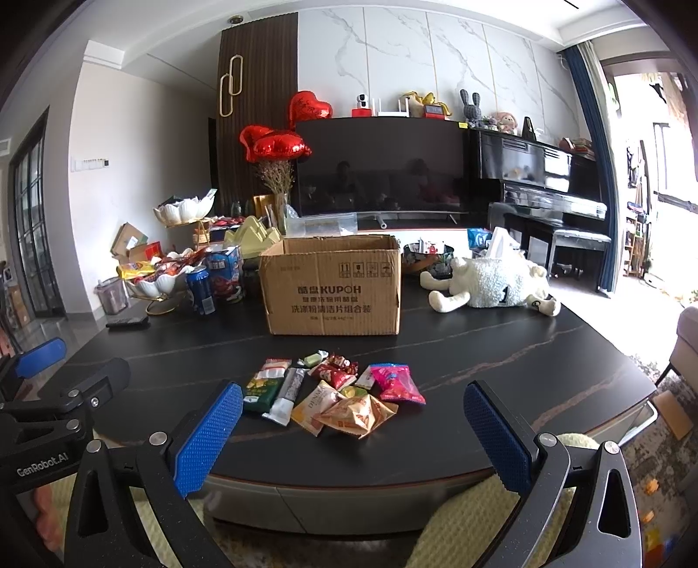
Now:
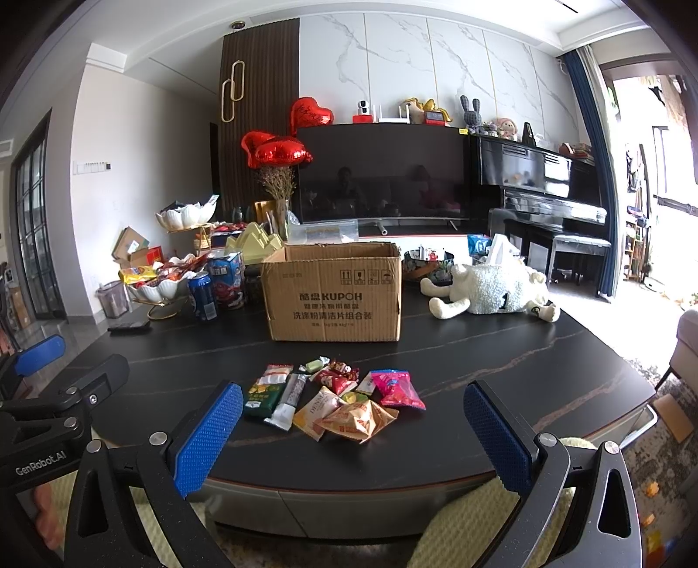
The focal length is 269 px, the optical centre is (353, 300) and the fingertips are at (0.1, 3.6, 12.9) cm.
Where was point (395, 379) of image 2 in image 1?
[394, 372]
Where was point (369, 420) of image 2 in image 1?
[368, 415]
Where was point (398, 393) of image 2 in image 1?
[397, 388]
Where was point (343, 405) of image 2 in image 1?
[341, 400]
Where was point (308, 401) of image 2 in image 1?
[306, 396]
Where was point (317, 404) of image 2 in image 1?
[315, 399]
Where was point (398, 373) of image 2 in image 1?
[397, 367]
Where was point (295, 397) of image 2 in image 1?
[293, 391]
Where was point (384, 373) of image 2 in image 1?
[383, 367]
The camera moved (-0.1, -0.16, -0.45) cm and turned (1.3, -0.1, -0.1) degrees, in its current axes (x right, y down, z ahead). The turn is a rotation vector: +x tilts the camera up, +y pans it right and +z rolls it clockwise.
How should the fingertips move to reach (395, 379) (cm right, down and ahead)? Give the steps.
Match in image 1: (394, 372)
Lens distortion: small
With the camera's turn undone = (394, 372) rotated by (-1.3, 0.1, 0.1) degrees = (395, 379)
Parallax in x = 395 - 395 = 0 px, too small to triangulate
Depth ≈ 34.7 cm
Right of the camera ≈ 5.7 cm
Down from the camera ≈ 10.5 cm
Offset = (right, down, depth) - fingertips = (5.7, 10.5, 34.7) - (0.1, 3.6, 12.9) = (5.6, 6.9, 21.8) cm
Would the fingertips close on that exact spot? no
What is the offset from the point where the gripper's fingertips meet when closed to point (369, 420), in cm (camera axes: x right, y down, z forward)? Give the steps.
Match in image 1: (368, 415)
Lens distortion: small
With the camera's turn undone = (368, 415) rotated by (-1.3, 0.1, 0.1) degrees = (368, 422)
Parallax in y = 422 - 420 = 2 px, too small to triangulate
Depth ≈ 27.3 cm
Right of the camera ≈ 1.8 cm
Down from the camera ≈ 13.1 cm
Offset = (right, down, depth) - fingertips = (1.8, 13.1, 27.3) - (0.1, 3.6, 12.9) = (1.7, 9.5, 14.4) cm
Would the fingertips close on that exact spot? no
